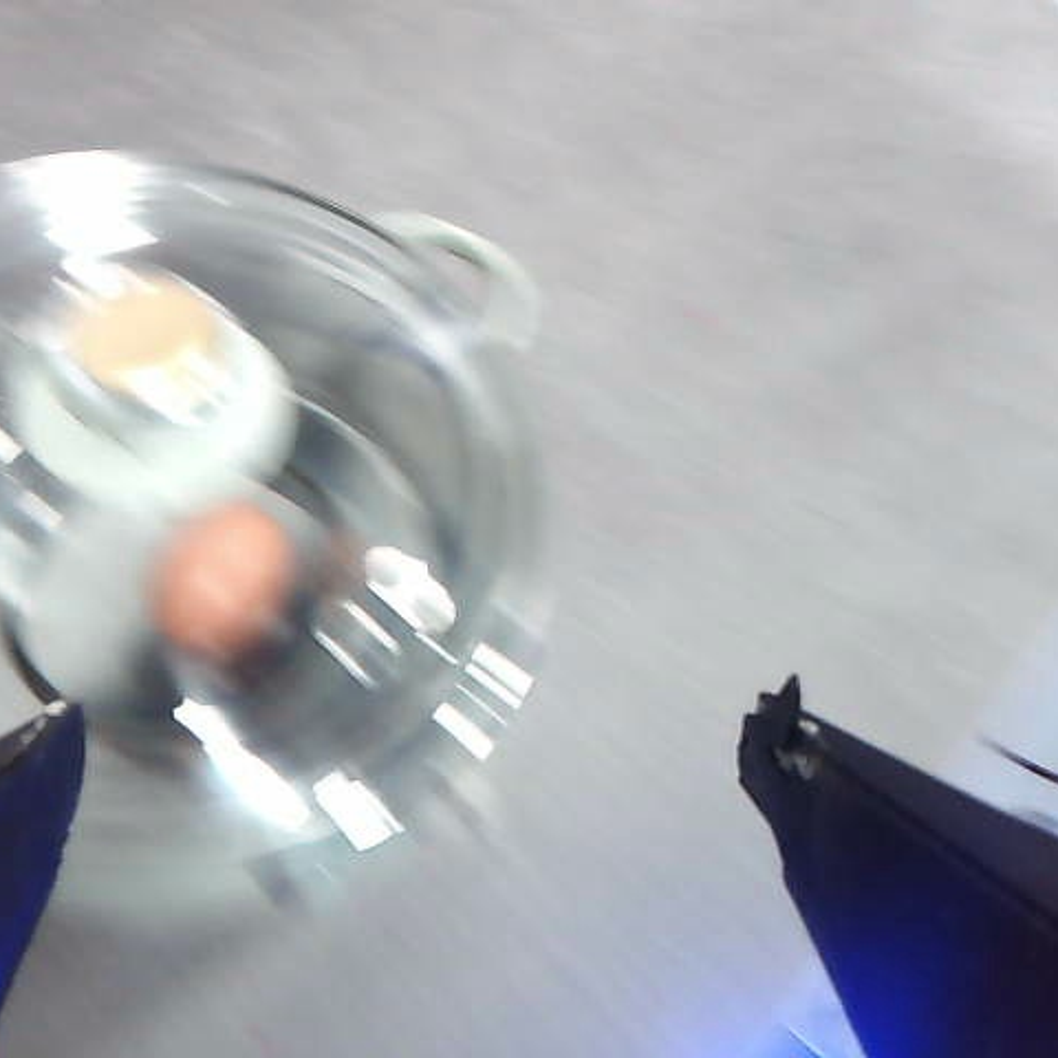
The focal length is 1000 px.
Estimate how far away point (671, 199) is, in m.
0.594
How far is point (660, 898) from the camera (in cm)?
8.2
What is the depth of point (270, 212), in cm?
35.6
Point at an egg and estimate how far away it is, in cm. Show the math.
Location: (221, 578)
Edge pixels: (179, 647), (267, 515)
Apparent span = sqrt((267 - 179)**2 + (647 - 515)**2) = 159 px
Actual span ~ 5.0 cm
Depth = focal length * actual span / apparent span = 1000 * 5.0 / 159 = 31.4 cm
